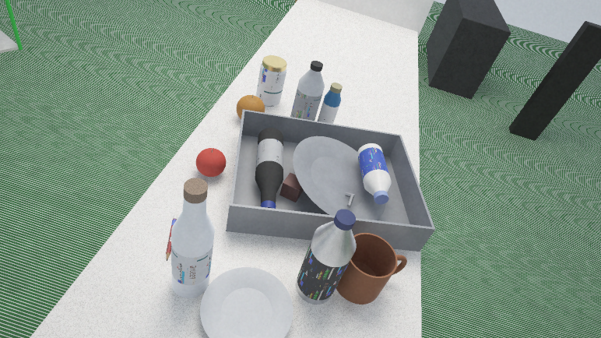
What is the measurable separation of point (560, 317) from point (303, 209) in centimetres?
142.0

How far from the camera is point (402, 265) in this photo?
0.704m

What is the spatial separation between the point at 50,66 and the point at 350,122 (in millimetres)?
1821

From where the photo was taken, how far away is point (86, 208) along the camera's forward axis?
1.485 meters

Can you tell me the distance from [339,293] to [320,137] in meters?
0.371

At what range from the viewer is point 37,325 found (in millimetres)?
1160

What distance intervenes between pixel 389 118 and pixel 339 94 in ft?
0.816

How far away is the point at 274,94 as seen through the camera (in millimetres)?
1040

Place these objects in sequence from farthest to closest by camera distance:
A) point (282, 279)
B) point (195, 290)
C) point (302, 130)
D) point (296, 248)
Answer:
1. point (302, 130)
2. point (296, 248)
3. point (282, 279)
4. point (195, 290)

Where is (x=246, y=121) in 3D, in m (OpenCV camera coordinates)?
(-0.129, -0.115, 0.924)

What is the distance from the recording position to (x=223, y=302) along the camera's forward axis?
2.072 ft

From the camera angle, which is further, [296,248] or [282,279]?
[296,248]

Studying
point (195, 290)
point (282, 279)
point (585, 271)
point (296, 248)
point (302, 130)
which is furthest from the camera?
point (585, 271)

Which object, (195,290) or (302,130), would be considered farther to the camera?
(302,130)

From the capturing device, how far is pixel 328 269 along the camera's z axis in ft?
1.955

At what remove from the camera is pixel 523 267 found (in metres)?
1.753

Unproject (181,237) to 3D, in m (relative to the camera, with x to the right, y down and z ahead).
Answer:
(-0.164, 0.094, 0.532)

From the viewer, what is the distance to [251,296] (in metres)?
0.650

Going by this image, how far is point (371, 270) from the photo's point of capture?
74.0 centimetres

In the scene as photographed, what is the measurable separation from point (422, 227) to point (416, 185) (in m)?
0.123

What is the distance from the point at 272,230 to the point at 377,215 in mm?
244

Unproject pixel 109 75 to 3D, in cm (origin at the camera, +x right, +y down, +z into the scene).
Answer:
(-105.3, -51.8, 213.1)
